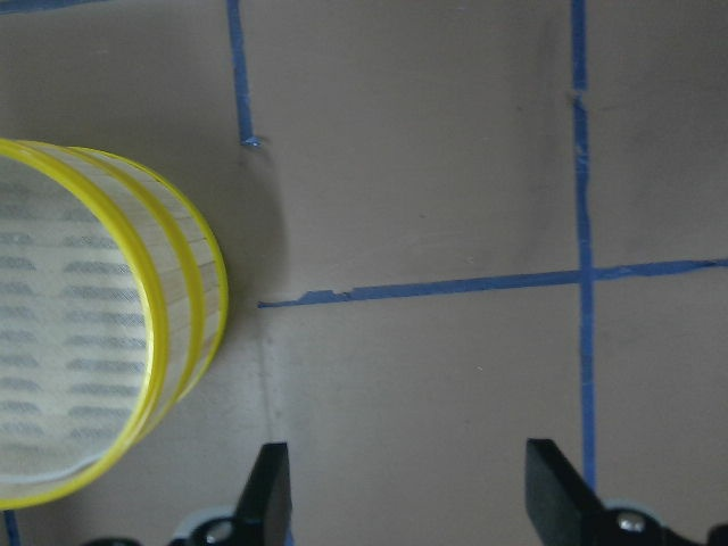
> Is the camera more than 200 mm away from the spot at x=414, y=257? Answer yes or no.
yes
> The spot at x=354, y=464 to the spot at x=509, y=395, how far, in mm? Use a full sentence.
The spot at x=354, y=464 and the spot at x=509, y=395 sit about 135 mm from each other.
> between the spot at x=1, y=288 and the spot at x=406, y=423 which is further from camera
Use a full sentence.
Comparing the spot at x=406, y=423 and the spot at x=1, y=288, the more distant object is the spot at x=406, y=423.
